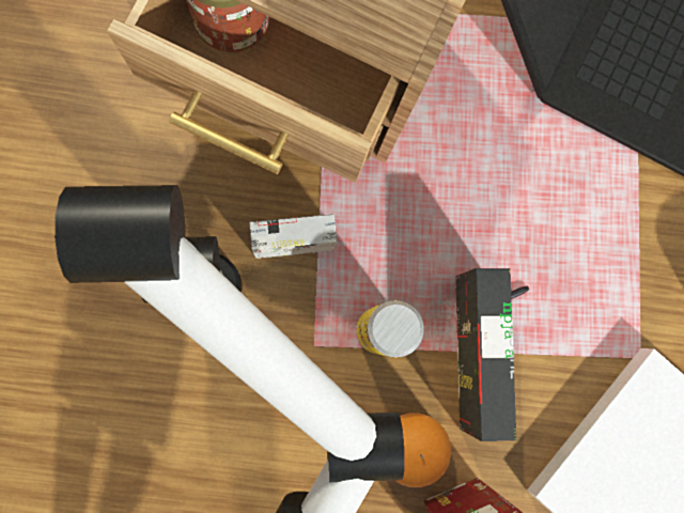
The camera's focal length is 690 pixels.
[request] Which is nearer in depth, the spot at (470, 24) or the box seen at (293, 235)?
[reply] The box seen at (293, 235), by the look of it.
[request] Roughly how far is the box seen at (293, 235) from the can seen at (390, 329) in the actual scene, in centimetres?
[reply] Close to 14.5 cm.
[request] For this image, determine the depth of the can seen at (390, 329). Report lengths in centimetres.
[reply] 64.8 cm from the camera.
